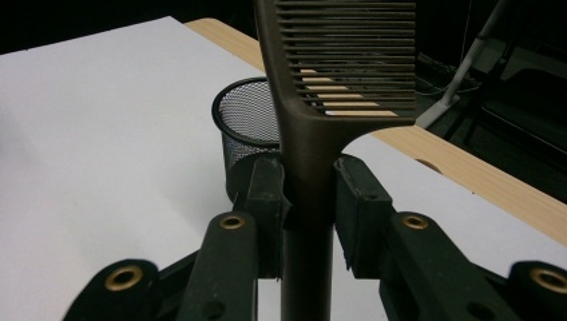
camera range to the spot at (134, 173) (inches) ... 11.9
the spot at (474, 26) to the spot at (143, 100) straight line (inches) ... 65.0
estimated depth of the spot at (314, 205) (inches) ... 3.3
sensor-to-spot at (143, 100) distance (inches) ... 15.3
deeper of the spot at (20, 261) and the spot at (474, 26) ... spot at (474, 26)
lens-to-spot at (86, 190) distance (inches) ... 11.1
